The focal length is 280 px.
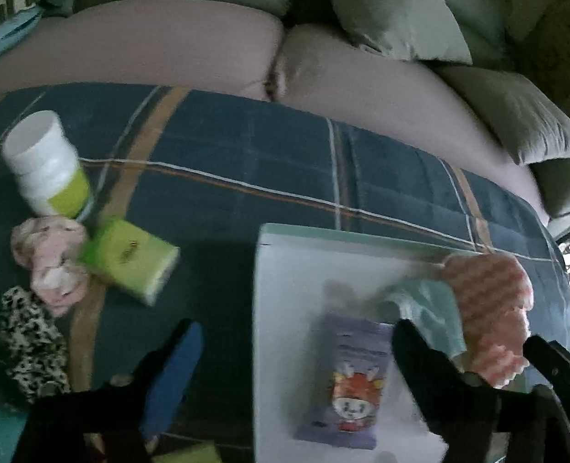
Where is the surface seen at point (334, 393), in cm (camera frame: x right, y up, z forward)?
(3.3, -10.9, 16.5)

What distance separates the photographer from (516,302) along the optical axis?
186 mm

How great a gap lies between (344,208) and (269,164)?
8.6 centimetres

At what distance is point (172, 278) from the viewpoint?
0.196m

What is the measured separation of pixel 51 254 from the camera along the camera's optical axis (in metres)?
0.150

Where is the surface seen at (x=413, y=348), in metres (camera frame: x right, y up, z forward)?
(0.044, -0.040, 0.084)

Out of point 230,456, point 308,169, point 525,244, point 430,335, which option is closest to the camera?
point 230,456

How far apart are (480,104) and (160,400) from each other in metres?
0.790

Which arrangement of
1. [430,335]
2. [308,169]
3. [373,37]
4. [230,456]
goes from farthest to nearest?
[373,37], [308,169], [430,335], [230,456]

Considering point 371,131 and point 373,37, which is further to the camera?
point 373,37

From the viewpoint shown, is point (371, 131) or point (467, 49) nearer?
point (371, 131)

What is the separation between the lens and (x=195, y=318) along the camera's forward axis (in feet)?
0.610

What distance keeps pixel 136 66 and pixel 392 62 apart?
0.540m

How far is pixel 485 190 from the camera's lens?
1.255 feet

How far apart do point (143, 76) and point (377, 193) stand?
36.4cm

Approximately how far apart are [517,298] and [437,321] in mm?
88

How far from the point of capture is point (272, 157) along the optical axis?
281 millimetres

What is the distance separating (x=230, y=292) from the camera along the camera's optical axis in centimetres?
20.2

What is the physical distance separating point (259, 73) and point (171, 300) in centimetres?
40.1

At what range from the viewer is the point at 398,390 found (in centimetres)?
18.9

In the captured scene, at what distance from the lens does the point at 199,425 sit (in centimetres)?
14.8

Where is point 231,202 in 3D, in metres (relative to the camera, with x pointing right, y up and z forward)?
(-0.046, 0.025, 0.240)

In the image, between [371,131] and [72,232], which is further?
[371,131]
